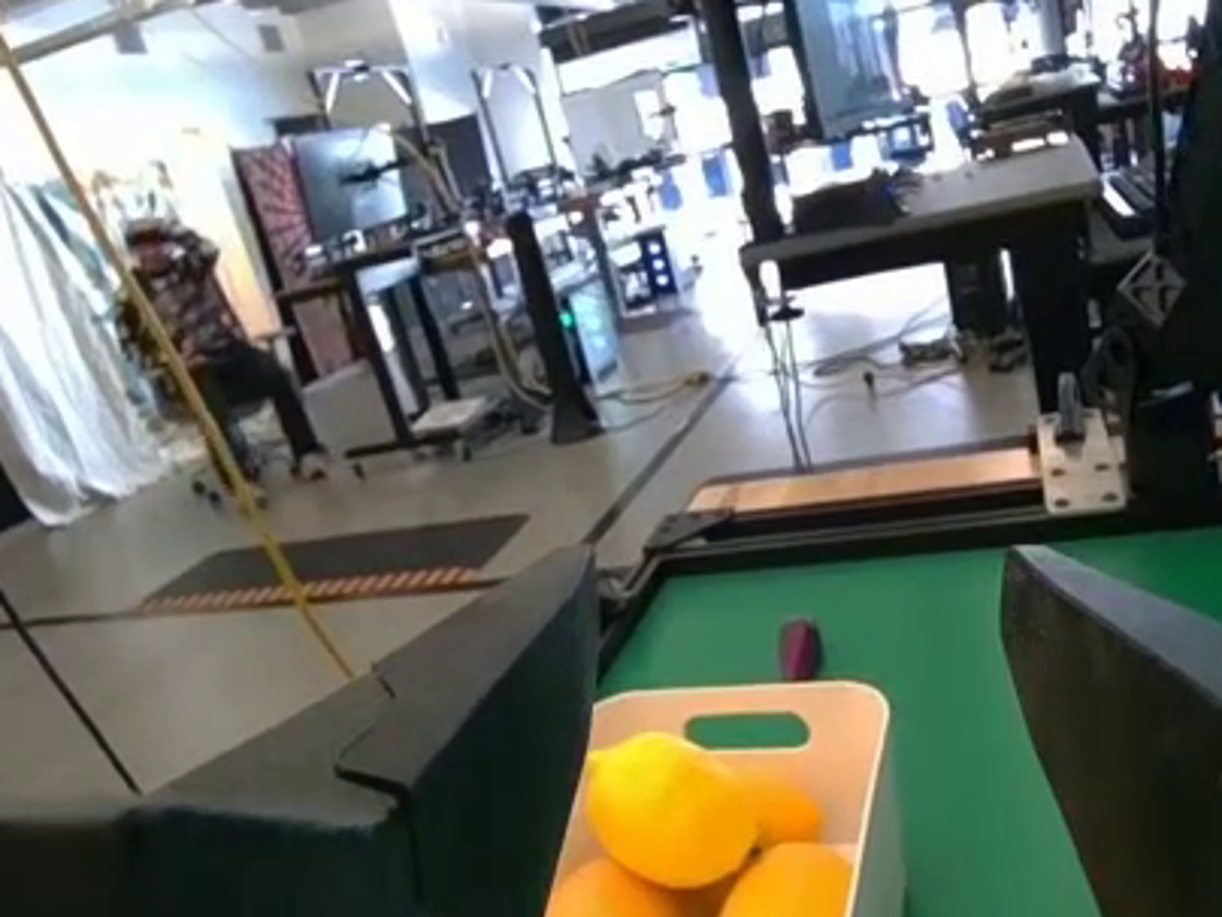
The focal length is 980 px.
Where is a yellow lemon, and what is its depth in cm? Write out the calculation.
Location: (669, 812)
Edges: (627, 867), (704, 752)
Size in the image = √((704 − 627)² + (867 − 752)²) = 138 px
Physical size ≈ 4.9 cm
Depth = focal length × physical size ÷ size in the image = 980 × 4.9 ÷ 138 = 34.8 cm
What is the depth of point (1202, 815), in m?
0.073
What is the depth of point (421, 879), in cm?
6.2
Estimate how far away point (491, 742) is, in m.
0.072
